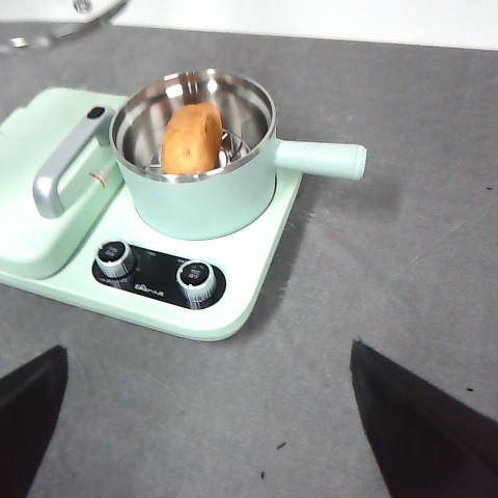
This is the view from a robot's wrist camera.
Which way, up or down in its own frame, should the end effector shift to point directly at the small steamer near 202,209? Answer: down
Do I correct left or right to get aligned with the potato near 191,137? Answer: left
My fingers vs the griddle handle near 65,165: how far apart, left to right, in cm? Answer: left 13.6
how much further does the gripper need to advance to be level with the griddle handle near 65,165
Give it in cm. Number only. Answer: 34.0
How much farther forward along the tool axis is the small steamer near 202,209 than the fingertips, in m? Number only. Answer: 0.298
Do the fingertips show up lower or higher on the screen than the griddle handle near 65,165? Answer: lower
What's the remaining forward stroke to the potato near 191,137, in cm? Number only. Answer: 32.6
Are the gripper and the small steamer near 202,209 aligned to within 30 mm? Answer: no
